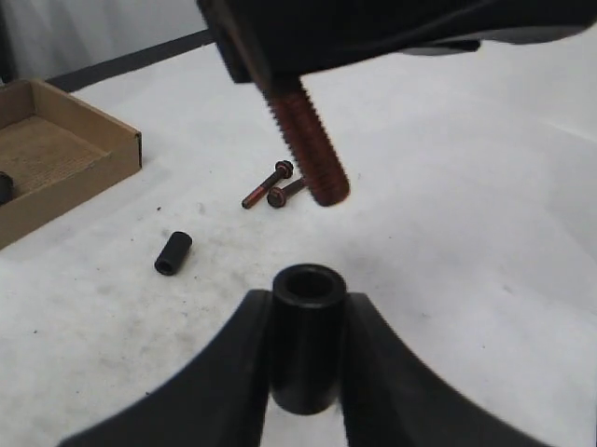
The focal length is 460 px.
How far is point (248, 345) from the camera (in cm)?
8.8
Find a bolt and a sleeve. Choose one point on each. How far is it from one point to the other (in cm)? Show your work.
Bolt: pixel (312, 154), depth ≈ 9.4 cm
Sleeve: pixel (305, 349), depth ≈ 10.3 cm
Offset across the image ≈ 4.3 cm
Depth offset = 10.3 − 9.4 = 0.9 cm
Straight-line distance = √(offset across the image² + depth offset²) = √(4.3² + 0.9²) = 4.4 cm
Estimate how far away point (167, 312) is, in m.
0.32
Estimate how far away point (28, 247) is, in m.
0.35
